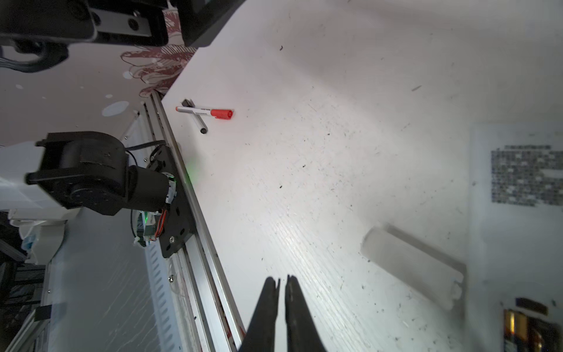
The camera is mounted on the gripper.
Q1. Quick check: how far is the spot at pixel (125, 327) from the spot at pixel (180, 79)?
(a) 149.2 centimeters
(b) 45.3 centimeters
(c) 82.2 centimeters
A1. (b) 45.3 centimeters

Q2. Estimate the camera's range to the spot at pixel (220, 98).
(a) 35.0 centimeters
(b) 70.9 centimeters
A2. (a) 35.0 centimeters

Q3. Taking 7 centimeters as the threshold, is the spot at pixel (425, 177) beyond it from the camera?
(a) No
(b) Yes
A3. (b) Yes

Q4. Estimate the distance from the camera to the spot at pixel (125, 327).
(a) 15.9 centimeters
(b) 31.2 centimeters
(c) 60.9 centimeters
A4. (b) 31.2 centimeters

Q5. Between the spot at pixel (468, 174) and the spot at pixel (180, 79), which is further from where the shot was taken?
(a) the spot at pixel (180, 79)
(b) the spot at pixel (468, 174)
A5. (a) the spot at pixel (180, 79)

